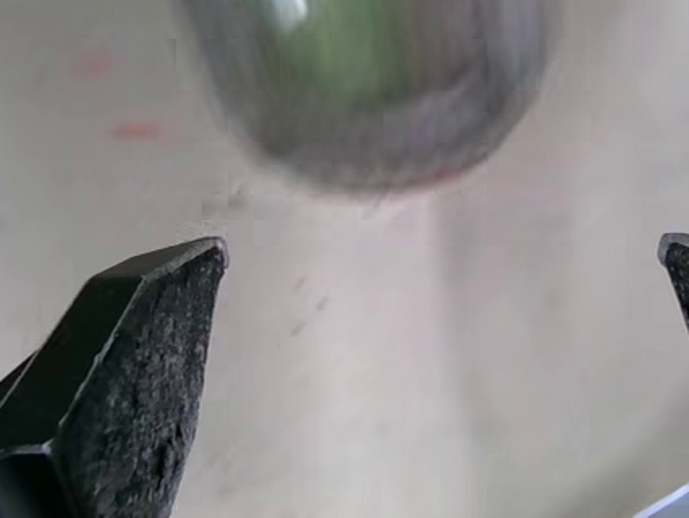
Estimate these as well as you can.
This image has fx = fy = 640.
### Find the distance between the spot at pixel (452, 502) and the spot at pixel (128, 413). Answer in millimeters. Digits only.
154

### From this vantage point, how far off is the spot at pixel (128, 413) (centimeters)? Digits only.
7.1

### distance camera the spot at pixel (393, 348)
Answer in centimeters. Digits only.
18.8

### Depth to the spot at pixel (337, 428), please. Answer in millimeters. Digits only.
191

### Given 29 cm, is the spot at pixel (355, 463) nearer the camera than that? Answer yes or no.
yes

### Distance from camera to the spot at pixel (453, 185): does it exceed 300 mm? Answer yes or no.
no

